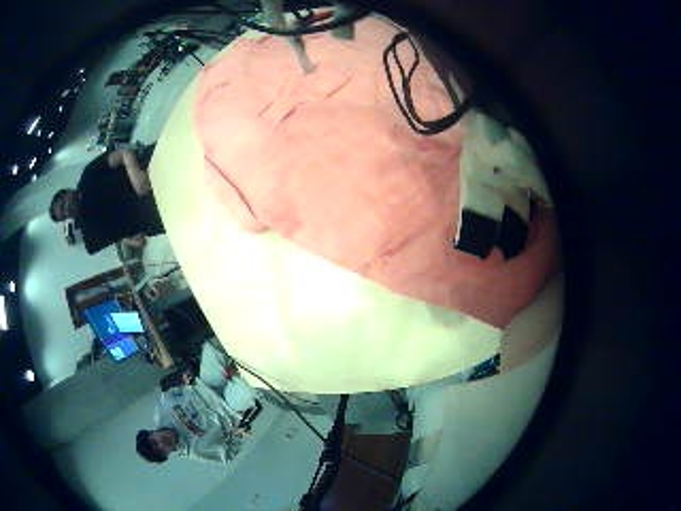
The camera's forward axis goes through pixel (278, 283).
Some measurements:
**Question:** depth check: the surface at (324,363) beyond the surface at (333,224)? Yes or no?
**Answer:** Yes

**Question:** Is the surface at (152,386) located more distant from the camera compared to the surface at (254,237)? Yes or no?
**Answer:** Yes

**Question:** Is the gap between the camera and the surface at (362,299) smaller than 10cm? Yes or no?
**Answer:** No

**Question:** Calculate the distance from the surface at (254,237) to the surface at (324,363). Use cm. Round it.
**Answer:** 22cm

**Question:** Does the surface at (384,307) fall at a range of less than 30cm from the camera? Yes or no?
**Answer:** Yes

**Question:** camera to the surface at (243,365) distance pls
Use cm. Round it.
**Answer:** 37cm

